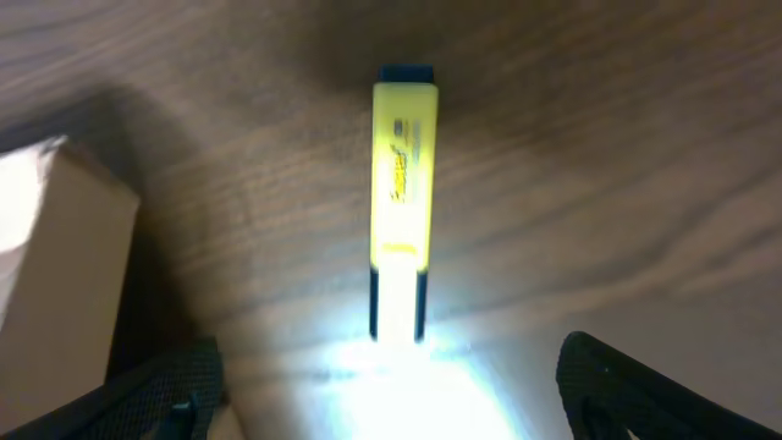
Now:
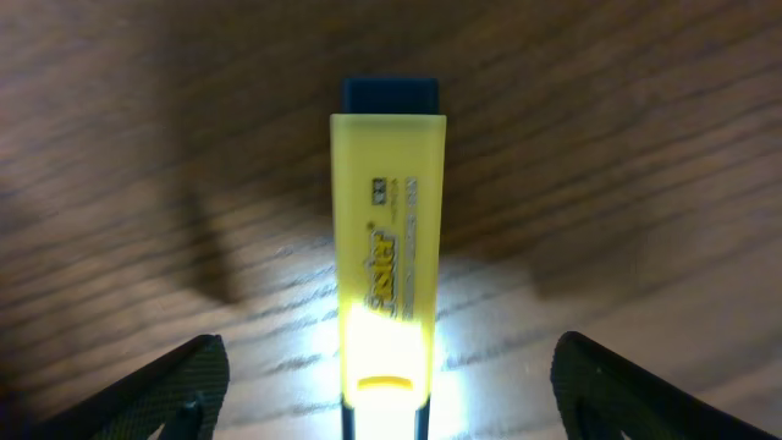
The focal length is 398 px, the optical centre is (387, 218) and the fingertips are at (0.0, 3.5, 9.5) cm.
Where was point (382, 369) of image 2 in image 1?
[398, 238]
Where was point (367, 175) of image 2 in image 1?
[392, 117]
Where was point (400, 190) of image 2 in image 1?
[410, 127]
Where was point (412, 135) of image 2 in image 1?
[418, 95]
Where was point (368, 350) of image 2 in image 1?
[389, 226]
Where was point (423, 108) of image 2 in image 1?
[425, 80]
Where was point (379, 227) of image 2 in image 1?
[398, 148]
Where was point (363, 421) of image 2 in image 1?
[384, 280]
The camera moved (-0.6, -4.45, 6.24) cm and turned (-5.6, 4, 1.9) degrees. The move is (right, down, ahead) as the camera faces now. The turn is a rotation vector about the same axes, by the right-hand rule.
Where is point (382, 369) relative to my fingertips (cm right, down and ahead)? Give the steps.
Match in image 1: (398, 238)
Lens distortion: small
With the camera's turn undone = (398, 238) rotated by (5.6, -4, -1.9) degrees = (370, 199)
Shift in y = 199 - 369 = -170 px
Pixels from centre = 199 - 218 = -19 px
Depth = (focal length * move down - pixels from centre * move ahead) / shift = (398 * (-4.45) - (-19) * 6.24) / (-170) = (-1771.1 - (-118.56)) / (-170) = -1652.54 / (-170) = 9.7 cm
Right of the camera = (x - centre x) * depth / focal length = (382 - 387) * 9.7 / 398 = -0.1 cm
Down from the camera = (y - centre y) * depth / focal length = (369 - 218) * 9.7 / 398 = 3.7 cm
Offset = (right, down, depth) - fingertips = (-0.1, 3.7, 9.7) - (0.0, 3.5, 9.5) = (-0.1, 0.2, 0.2) cm
Would the fingertips close on that exact spot? yes
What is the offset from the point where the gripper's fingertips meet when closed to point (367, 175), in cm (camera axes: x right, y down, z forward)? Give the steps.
Match in image 1: (392, 117)
Lens distortion: small
With the camera's turn undone = (392, 117) rotated by (5.6, -4, -1.9) degrees = (360, 75)
Shift in y = 75 - 175 = -100 px
Pixels from centre = 75 - 218 = -143 px
Depth = (focal length * move down - pixels from centre * move ahead) / shift = (398 * (-4.45) - (-143) * 6.24) / (-100) = (-1771.1 - (-892.32)) / (-100) = -878.78 / (-100) = 8.8 cm
Right of the camera = (x - centre x) * depth / focal length = (367 - 387) * 8.8 / 398 = -0.4 cm
Down from the camera = (y - centre y) * depth / focal length = (175 - 218) * 8.8 / 398 = -1.0 cm
Offset = (right, down, depth) - fingertips = (-0.4, -1.0, 8.8) - (0.0, 3.5, 9.5) = (-0.4, -4.5, -0.7) cm
Would the fingertips close on that exact spot? no
